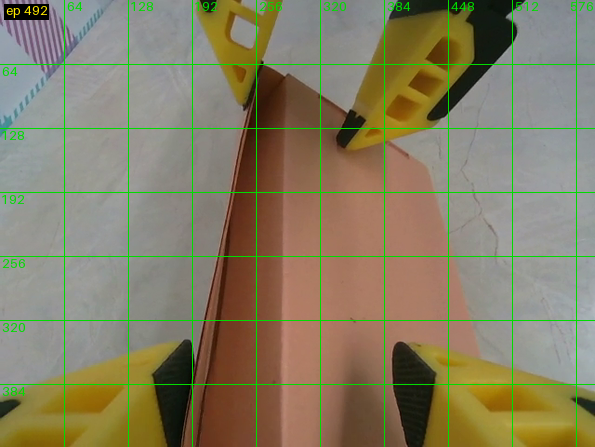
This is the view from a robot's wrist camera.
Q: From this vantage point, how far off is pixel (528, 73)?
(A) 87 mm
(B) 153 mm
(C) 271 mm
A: (C)
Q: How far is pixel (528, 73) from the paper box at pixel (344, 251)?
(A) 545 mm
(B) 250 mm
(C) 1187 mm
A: (B)
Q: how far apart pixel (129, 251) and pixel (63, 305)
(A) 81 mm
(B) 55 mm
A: (B)
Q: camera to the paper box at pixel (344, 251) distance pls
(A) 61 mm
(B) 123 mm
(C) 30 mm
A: (B)
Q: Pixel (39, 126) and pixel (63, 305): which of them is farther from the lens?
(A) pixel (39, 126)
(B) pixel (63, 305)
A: (A)
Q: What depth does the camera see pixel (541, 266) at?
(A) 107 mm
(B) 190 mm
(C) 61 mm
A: (B)
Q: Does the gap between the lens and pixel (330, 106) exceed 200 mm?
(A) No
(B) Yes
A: (A)
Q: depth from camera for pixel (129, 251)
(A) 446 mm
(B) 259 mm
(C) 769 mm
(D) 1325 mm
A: (B)
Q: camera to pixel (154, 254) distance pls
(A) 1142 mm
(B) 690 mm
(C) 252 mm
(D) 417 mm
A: (C)
